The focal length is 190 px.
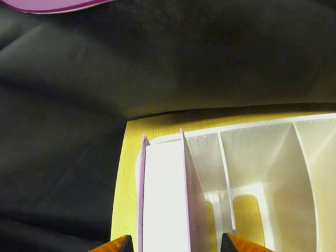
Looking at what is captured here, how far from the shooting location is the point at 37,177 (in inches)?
12.91

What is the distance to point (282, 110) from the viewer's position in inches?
14.64

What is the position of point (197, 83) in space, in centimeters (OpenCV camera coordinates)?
(4.3, -7.5, 27.2)

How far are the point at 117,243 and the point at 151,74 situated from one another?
23.5 centimetres

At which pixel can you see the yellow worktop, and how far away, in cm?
(130, 179), 35.8 cm

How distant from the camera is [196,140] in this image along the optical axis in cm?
19.3

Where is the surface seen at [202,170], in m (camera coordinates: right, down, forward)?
(0.047, 0.067, 0.236)

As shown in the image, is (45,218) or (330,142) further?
(45,218)

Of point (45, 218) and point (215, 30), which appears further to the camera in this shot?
point (45, 218)

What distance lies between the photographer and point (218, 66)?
0.24m

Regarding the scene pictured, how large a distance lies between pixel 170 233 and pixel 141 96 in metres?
0.24

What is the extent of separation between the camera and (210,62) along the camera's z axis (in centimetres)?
23.7

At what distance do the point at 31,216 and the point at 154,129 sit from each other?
0.41 meters

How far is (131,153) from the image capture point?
398mm

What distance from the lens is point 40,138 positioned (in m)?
0.31

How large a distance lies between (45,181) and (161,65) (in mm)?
376

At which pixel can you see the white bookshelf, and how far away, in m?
(325, 191), 0.196 m

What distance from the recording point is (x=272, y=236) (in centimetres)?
21.3
